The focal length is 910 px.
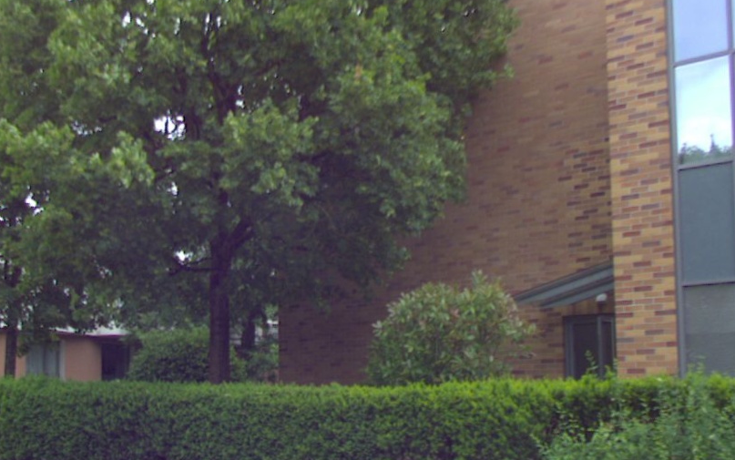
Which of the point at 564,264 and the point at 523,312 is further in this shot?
the point at 564,264

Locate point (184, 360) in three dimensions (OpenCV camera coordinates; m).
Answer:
(-3.92, 2.69, 19.17)

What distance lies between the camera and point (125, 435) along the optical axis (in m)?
10.9

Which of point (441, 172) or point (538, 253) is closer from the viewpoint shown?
point (441, 172)

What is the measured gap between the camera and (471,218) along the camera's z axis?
1670cm

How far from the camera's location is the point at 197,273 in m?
14.3

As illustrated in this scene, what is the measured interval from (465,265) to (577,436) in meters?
7.63

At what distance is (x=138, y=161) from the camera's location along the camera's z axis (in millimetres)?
10569

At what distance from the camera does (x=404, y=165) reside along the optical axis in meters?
11.9

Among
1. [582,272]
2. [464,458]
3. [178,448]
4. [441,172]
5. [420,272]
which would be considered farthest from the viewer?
[420,272]

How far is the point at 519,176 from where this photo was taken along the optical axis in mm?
16422

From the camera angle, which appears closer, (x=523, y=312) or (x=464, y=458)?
(x=464, y=458)

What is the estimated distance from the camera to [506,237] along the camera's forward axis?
16.4m

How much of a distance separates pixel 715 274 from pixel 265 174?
19.9 ft

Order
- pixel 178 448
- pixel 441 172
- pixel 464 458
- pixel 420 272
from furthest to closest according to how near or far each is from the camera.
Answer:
pixel 420 272 > pixel 441 172 > pixel 178 448 > pixel 464 458

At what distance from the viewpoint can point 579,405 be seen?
8986 millimetres

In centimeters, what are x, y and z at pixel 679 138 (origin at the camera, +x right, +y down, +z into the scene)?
(408, -114, 1352)

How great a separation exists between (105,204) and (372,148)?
3.54 metres

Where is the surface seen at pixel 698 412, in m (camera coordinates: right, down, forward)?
(2.74, 1.52, 8.25)

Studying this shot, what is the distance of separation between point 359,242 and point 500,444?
5306 mm

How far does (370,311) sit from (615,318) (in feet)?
14.4

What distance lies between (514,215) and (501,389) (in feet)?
26.1

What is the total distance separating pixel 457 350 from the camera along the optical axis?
34.3 ft
